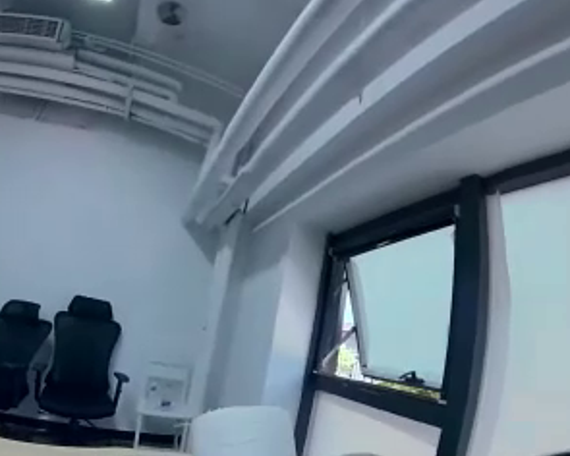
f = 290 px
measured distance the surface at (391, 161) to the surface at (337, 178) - 0.40 meters
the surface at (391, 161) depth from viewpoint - 1.23 meters
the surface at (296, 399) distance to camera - 1.51 meters
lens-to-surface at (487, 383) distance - 0.84 meters
